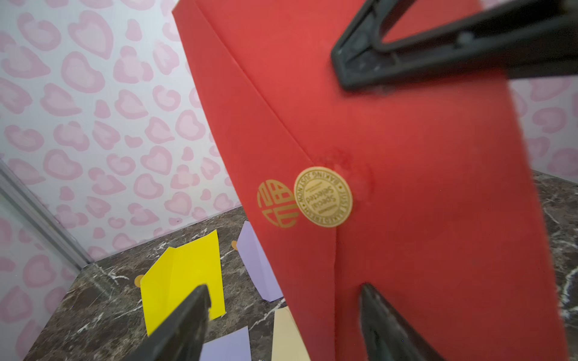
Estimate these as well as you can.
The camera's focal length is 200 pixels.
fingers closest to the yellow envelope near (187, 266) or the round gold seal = the round gold seal
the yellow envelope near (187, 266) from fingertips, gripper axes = 21.3 centimetres to the left; 27.9 centimetres down; 26.1 centimetres forward
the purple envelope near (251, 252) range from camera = 43.0 centimetres
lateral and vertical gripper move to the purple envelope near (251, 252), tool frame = 6.5 centimetres to the left; 23.5 centimetres down
